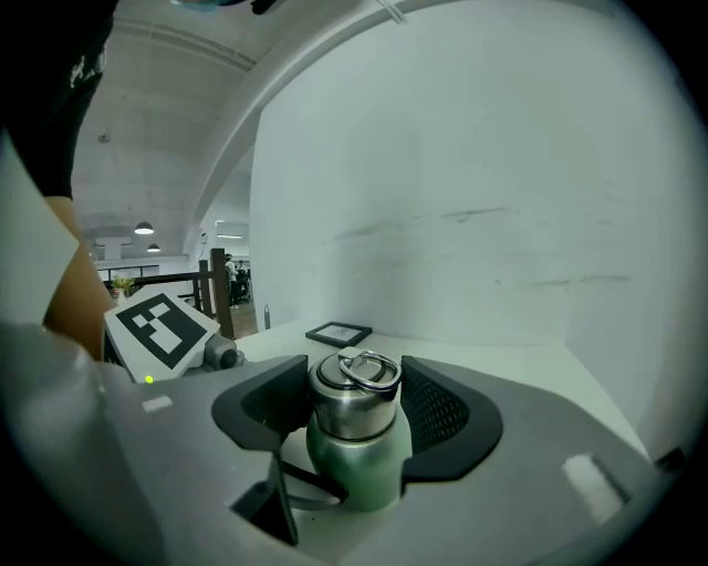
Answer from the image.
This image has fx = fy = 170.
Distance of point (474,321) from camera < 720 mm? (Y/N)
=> Y
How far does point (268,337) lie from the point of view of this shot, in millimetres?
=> 445
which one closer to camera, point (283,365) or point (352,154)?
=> point (283,365)
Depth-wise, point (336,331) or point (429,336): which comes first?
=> point (429,336)
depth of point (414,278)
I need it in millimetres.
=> 378
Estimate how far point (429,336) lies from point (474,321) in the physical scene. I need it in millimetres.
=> 109
